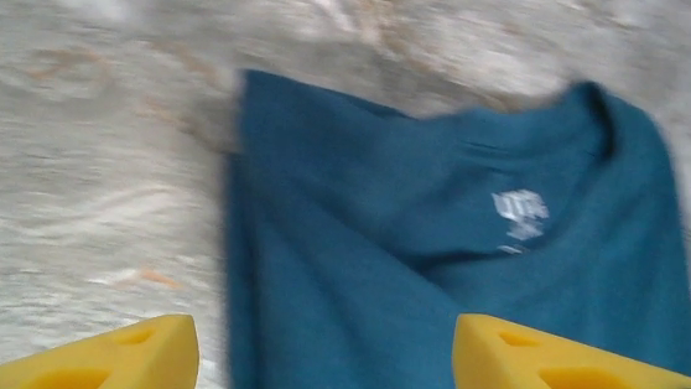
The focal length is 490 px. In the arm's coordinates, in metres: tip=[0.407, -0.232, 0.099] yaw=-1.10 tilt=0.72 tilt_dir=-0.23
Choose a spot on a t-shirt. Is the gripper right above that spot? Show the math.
T-shirt: pixel (435, 269)
Spot straight below the gripper: (206, 281)
Offset right in the image ~ 0.084 m
Offset up in the image ~ 0.000 m
Image right, in the arm's axes = (cos(yaw), sin(yaw)) = (cos(-1.10), sin(-1.10)) = (0.454, -0.891)
Image up, in the arm's axes = (-sin(yaw), cos(yaw)) = (0.891, 0.454)
Move = offset right * image right + offset up * image up = 0.084 * (0.454, -0.891) + 0.000 * (0.891, 0.454) = (0.038, -0.075) m
New position = tip + move = (0.407, -0.232) + (0.038, -0.075) = (0.445, -0.307) m
Distance to move = sqrt(0.038**2 + (-0.075)**2) = 0.084 m
Lined up (within 0.02 m)? 0.084 >= 0.02, so no
